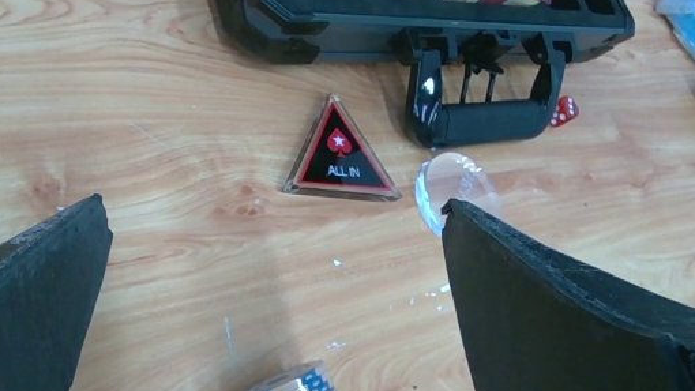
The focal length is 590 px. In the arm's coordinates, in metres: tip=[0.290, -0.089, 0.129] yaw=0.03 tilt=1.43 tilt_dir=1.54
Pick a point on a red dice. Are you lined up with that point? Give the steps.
Red dice: pixel (568, 109)
Spot straight below the gripper: (153, 315)
Offset right in the image ≈ 0.280 m
Offset up in the image ≈ 0.174 m
Image right, in the arm's axes = (cos(yaw), sin(yaw)) = (cos(0.03), sin(0.03)) = (1.000, 0.030)
Image up, in the arm's axes = (-sin(yaw), cos(yaw)) = (-0.030, 1.000)
Move = offset right * image right + offset up * image up = 0.280 * (1.000, 0.030) + 0.174 * (-0.030, 1.000) = (0.275, 0.182) m
Target = tip + move = (0.290, -0.089) + (0.275, 0.182) = (0.565, 0.093) m
Distance to move = sqrt(0.275^2 + 0.182^2) = 0.330 m
Lined up (within 0.02 m)? 0.330 >= 0.02, so no
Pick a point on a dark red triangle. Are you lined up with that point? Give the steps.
Dark red triangle: pixel (340, 170)
Spot straight below the gripper: (153, 315)
Offset right in the image ≈ 0.090 m
Offset up in the image ≈ 0.083 m
Image right, in the arm's axes = (cos(yaw), sin(yaw)) = (cos(0.03), sin(0.03)) = (1.000, 0.030)
Image up, in the arm's axes = (-sin(yaw), cos(yaw)) = (-0.030, 1.000)
Move = offset right * image right + offset up * image up = 0.090 * (1.000, 0.030) + 0.083 * (-0.030, 1.000) = (0.088, 0.086) m
Target = tip + move = (0.290, -0.089) + (0.088, 0.086) = (0.378, -0.003) m
Distance to move = sqrt(0.088^2 + 0.086^2) = 0.123 m
Lined up (within 0.02 m)? 0.123 >= 0.02, so no
